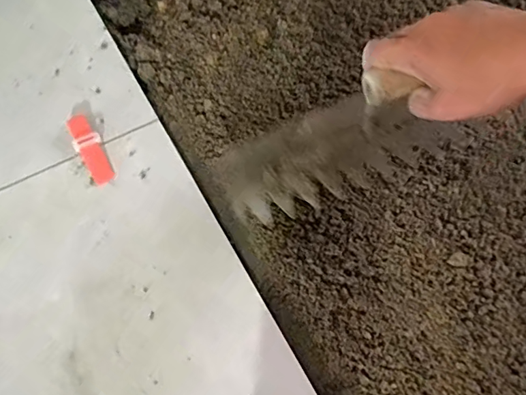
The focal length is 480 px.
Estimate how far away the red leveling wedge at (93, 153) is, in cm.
52.2
